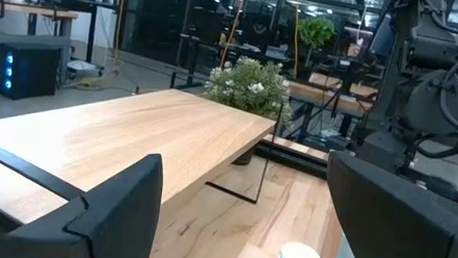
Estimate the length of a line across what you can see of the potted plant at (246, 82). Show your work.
Actual size ~ 15.9 cm
Edges: (211, 71), (287, 95)
Apparent size = sqrt((287 - 211)**2 + (95 - 71)**2) = 80 px
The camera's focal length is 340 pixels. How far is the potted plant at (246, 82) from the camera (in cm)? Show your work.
Depth = focal length * actual size / apparent size = 340 * 15.9 / 80 = 67.6 cm
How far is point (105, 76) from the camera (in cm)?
385.9
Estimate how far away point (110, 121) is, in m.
0.380
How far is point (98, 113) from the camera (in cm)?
39.3
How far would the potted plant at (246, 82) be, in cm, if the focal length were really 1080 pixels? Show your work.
Depth = focal length * actual size / apparent size = 1080 * 15.9 / 80 = 214.7 cm
